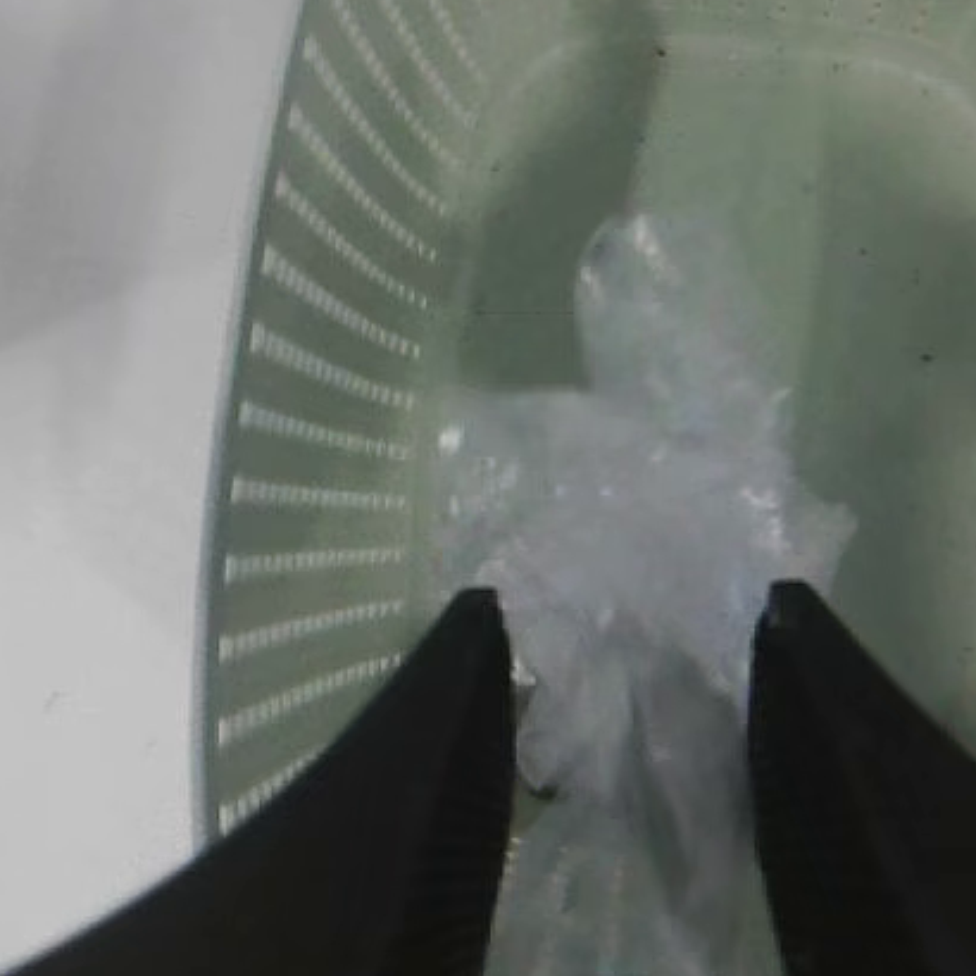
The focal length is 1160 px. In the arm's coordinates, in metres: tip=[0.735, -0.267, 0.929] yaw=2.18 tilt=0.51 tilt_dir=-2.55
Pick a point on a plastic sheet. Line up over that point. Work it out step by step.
Plastic sheet: pixel (643, 493)
Spot straight below the gripper: (609, 546)
Error right in the image ~ 0.007 m
Error up in the image ~ 0.011 m
Image right, in the arm's axes = (cos(yaw), sin(yaw)) = (cos(2.18), sin(2.18)) = (-0.572, 0.820)
Image up, in the arm's axes = (-sin(yaw), cos(yaw)) = (-0.820, -0.572)
Move = error right * image right + error up * image up = 0.007 * (-0.572, 0.820) + 0.011 * (-0.820, -0.572) = (-0.013, -0.001) m
Target = tip + move = (0.735, -0.267) + (-0.013, -0.001) = (0.722, -0.268) m
Distance to move = sqrt((-0.013)**2 + (-0.001)**2) = 0.013 m
Already lined up (within 0.02 m)? 0.013 < 0.02, so yes
